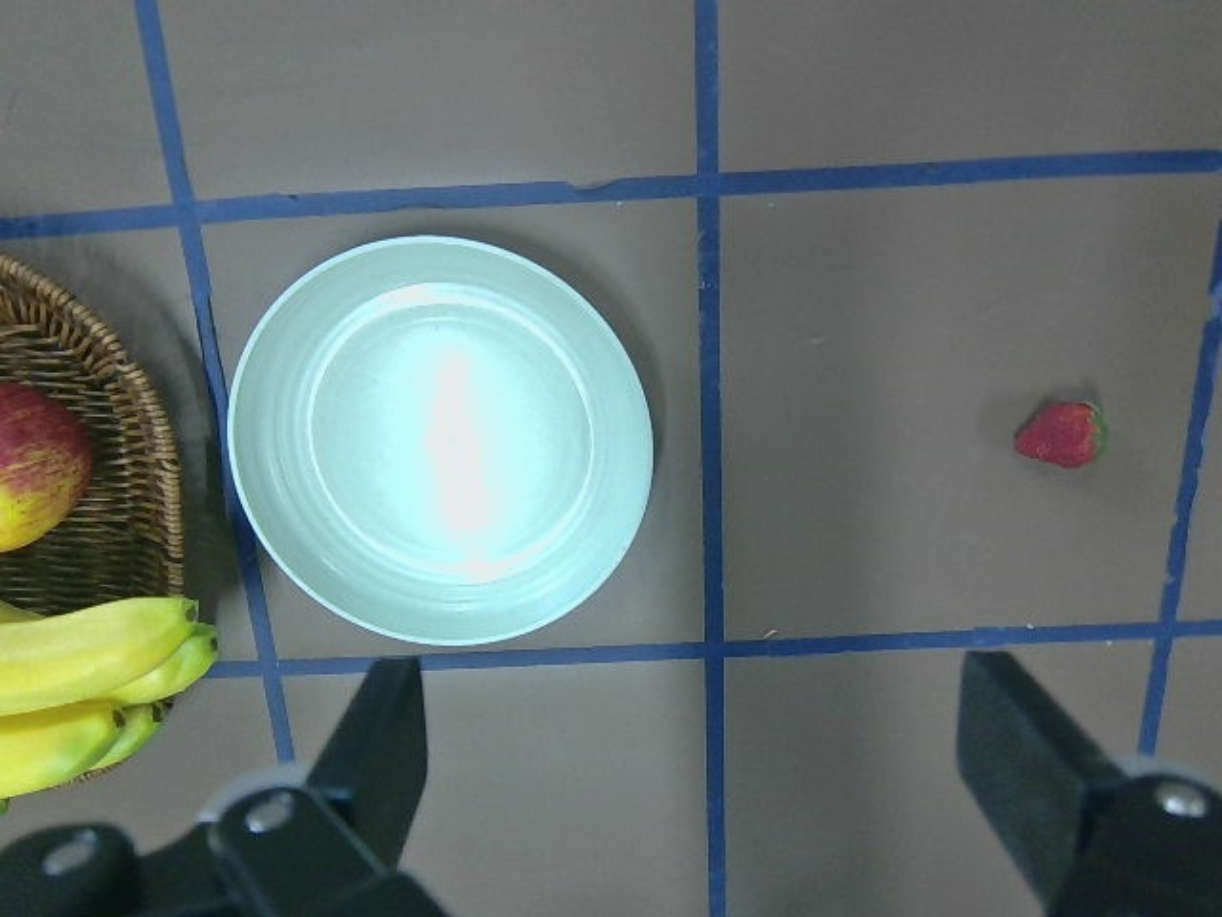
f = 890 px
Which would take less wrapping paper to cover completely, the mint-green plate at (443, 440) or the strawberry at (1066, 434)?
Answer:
the strawberry
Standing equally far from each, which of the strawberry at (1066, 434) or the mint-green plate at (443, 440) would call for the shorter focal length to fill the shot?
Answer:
the mint-green plate
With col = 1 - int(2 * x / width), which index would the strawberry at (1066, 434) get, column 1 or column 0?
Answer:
column 0
